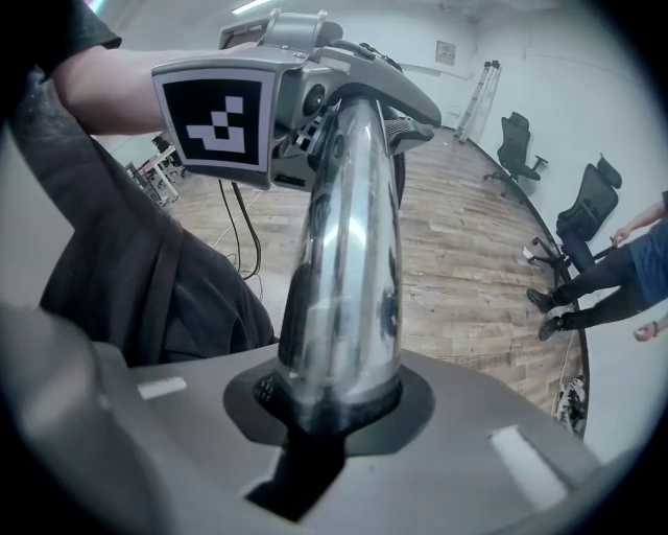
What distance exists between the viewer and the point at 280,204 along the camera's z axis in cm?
140.8

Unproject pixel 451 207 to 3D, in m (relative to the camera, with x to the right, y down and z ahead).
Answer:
(1.102, -0.508, 1.247)

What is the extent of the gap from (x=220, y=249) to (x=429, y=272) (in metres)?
1.606

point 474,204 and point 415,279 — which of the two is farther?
point 474,204

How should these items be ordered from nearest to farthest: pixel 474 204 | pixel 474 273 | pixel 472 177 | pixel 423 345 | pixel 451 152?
1. pixel 423 345
2. pixel 474 273
3. pixel 474 204
4. pixel 472 177
5. pixel 451 152

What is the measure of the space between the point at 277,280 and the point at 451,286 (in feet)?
3.689

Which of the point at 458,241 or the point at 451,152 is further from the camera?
the point at 451,152

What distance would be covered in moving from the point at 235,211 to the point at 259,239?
23.04 inches

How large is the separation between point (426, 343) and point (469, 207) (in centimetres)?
139.2

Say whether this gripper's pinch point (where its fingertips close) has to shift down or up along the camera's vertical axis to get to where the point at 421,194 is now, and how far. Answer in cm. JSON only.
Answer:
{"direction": "up", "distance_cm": 69.7}

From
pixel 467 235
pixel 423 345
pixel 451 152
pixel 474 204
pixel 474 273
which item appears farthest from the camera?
pixel 451 152

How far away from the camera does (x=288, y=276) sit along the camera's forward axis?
1001 millimetres

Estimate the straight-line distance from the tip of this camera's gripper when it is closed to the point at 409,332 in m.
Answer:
0.842

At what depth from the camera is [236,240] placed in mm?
1205

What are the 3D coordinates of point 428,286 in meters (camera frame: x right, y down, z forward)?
(0.582, 0.156, 0.887)

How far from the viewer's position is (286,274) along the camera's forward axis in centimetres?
101.0

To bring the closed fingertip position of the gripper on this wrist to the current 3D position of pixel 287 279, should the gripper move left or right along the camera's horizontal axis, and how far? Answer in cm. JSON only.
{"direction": "left", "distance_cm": 29.1}

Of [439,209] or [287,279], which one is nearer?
[287,279]

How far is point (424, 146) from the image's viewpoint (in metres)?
2.062

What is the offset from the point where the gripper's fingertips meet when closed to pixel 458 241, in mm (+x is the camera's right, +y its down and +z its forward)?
(976, -206, 935)

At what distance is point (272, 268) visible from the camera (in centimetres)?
104.4

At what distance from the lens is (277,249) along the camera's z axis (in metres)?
1.123

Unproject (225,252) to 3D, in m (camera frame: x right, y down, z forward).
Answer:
(-0.886, -0.075, 1.152)

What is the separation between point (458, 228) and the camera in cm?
111.0

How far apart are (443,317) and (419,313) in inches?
6.02

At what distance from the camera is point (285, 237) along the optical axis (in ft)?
3.861

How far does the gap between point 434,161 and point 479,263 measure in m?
1.666
